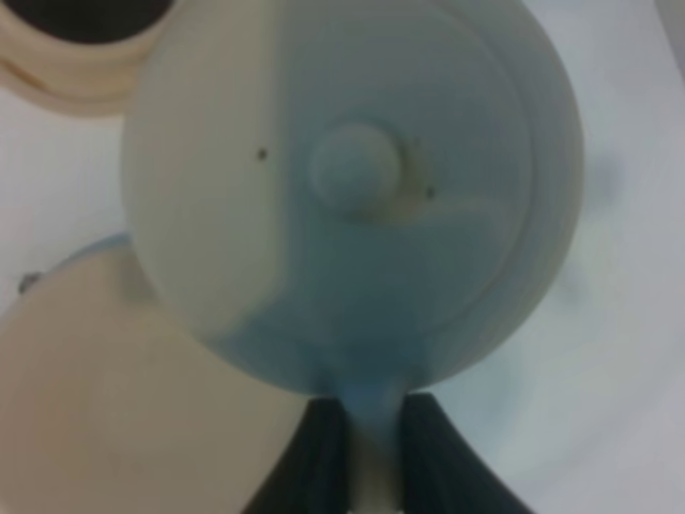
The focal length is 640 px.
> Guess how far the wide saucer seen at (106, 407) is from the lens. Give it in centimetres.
About 20.9 centimetres
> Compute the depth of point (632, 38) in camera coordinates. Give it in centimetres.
About 28.5 centimetres
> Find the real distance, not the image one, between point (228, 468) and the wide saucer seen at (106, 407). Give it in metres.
About 0.048 metres
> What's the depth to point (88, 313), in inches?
About 8.0 inches
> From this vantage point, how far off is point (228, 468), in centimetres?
About 22.9 centimetres
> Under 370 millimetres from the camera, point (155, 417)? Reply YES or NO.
YES
